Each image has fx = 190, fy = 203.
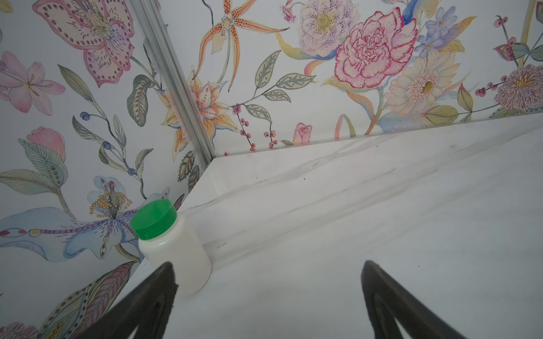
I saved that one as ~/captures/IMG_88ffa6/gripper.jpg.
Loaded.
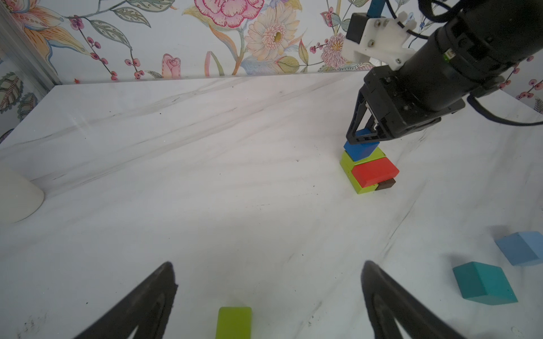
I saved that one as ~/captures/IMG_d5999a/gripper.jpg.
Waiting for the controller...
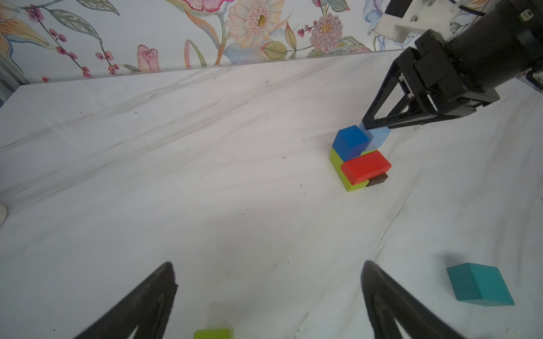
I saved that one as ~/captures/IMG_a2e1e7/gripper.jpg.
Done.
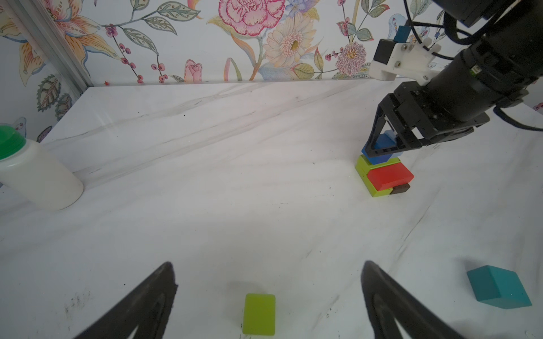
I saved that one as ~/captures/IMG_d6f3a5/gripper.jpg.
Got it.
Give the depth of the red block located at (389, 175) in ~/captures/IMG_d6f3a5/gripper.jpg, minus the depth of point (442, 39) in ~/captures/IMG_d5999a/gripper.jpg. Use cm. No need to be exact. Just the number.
14
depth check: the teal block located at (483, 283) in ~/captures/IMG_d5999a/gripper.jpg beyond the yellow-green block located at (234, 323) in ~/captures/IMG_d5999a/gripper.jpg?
yes
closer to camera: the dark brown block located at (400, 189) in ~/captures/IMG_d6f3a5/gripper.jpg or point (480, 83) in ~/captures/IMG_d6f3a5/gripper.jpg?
point (480, 83) in ~/captures/IMG_d6f3a5/gripper.jpg
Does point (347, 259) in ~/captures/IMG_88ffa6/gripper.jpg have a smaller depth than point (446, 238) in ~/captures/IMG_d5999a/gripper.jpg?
yes
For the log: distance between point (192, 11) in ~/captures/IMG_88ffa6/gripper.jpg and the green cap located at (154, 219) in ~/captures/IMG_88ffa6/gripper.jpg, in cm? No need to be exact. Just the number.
42
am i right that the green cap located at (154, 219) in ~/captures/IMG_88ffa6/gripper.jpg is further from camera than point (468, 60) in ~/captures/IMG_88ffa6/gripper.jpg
no
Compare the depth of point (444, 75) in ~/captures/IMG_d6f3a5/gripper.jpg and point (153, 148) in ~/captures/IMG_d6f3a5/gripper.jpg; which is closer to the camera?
point (444, 75) in ~/captures/IMG_d6f3a5/gripper.jpg
